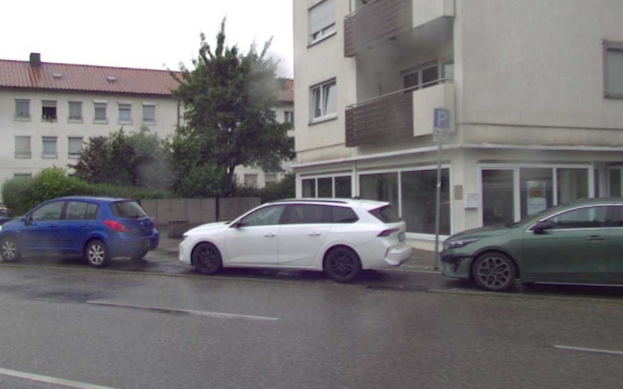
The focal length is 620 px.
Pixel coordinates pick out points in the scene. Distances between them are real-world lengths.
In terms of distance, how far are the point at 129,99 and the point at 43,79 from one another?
21.7ft

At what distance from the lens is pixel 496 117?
15896mm

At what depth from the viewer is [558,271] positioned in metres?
9.96

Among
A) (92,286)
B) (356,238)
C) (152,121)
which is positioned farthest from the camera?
(152,121)

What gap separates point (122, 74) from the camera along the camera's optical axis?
49.7 metres

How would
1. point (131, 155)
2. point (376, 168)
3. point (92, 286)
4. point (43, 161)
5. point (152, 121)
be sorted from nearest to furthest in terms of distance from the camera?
1. point (92, 286)
2. point (376, 168)
3. point (131, 155)
4. point (43, 161)
5. point (152, 121)

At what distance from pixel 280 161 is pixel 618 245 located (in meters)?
22.2

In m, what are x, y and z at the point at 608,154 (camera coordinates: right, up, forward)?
(7.67, 1.03, 17.58)

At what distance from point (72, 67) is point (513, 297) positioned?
45.9 meters

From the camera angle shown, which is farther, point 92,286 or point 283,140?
point 283,140

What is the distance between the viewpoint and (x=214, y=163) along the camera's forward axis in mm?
28699

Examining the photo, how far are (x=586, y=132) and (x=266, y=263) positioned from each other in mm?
10172

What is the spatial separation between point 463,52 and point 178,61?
19.0m

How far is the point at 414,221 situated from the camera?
13.3 meters

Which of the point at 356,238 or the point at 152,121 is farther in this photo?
the point at 152,121

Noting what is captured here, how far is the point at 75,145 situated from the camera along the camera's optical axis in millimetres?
44138

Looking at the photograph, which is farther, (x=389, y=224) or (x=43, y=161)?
(x=43, y=161)

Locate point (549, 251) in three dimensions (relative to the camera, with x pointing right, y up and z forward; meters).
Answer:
(3.53, -0.82, 10.03)

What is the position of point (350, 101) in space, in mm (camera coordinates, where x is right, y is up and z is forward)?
(1181, 2872, 19987)

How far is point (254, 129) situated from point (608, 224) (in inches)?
867

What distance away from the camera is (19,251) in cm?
1380

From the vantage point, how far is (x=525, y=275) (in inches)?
399

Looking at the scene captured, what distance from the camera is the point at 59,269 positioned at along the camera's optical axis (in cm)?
1322
